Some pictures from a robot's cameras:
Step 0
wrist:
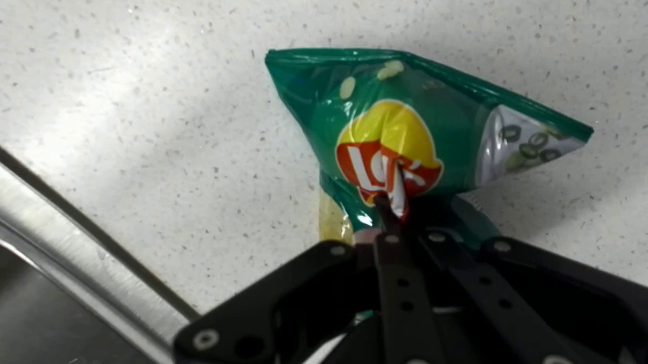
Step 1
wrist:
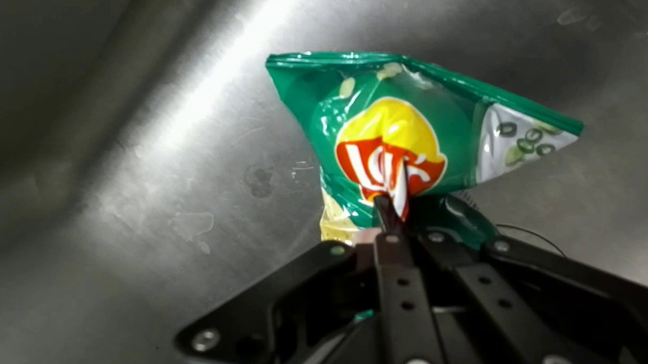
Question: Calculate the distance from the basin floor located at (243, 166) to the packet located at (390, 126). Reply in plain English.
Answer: Straight-line distance, the basin floor located at (243, 166) to the packet located at (390, 126): 5.6 inches.

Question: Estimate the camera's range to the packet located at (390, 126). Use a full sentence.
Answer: The depth of the packet located at (390, 126) is 5.5 inches.

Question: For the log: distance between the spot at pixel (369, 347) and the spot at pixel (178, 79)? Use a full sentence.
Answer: Measured point to point, the spot at pixel (369, 347) and the spot at pixel (178, 79) are 8.1 inches apart.

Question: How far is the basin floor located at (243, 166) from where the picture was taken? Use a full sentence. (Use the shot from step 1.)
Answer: The basin floor located at (243, 166) sits 10.2 inches from the camera.

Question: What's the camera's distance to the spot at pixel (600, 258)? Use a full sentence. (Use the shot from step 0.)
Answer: In camera coordinates, the spot at pixel (600, 258) has a depth of 9.4 inches.

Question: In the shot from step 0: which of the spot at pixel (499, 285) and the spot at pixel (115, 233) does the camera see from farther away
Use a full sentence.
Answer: Given the spot at pixel (499, 285) and the spot at pixel (115, 233), the farther one from the lens is the spot at pixel (115, 233).

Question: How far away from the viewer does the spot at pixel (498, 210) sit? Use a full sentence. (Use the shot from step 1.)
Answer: The spot at pixel (498, 210) has a depth from the camera of 9.6 inches.

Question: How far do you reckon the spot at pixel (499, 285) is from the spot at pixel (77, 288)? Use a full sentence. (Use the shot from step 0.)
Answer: The spot at pixel (77, 288) lies at a distance from the spot at pixel (499, 285) of about 9.4 inches.

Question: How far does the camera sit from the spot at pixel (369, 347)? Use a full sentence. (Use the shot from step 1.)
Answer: The spot at pixel (369, 347) sits 3.2 inches from the camera.

